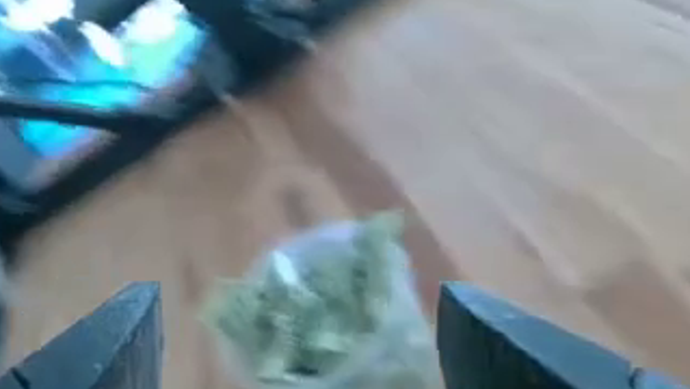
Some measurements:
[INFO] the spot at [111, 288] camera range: 61.0 centimetres
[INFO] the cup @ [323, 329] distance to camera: 34.4 centimetres
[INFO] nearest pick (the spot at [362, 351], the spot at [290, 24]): The spot at [362, 351]
